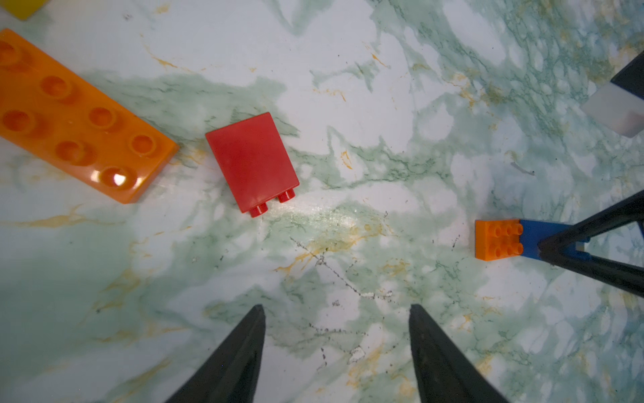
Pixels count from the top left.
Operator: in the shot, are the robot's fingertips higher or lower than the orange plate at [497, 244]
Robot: In the shot, the robot's fingertips appear lower than the orange plate at [497, 244].
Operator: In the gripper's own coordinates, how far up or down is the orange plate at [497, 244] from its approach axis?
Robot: The gripper's vertical error to the orange plate at [497, 244], expressed in its own frame, is 4.0 centimetres down.
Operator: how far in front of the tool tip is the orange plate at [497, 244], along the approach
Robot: The axial distance from the jaws to the orange plate at [497, 244] is 9.1 centimetres.
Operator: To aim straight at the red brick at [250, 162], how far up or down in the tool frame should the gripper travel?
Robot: Seen from the wrist camera, the red brick at [250, 162] sits off the gripper axis vertically, at 4.9 centimetres up.
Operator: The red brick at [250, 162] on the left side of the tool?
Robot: Yes.
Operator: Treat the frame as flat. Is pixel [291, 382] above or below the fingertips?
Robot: In the frame, pixel [291, 382] is below the fingertips.
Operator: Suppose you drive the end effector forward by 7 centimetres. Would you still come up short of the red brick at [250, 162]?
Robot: No.
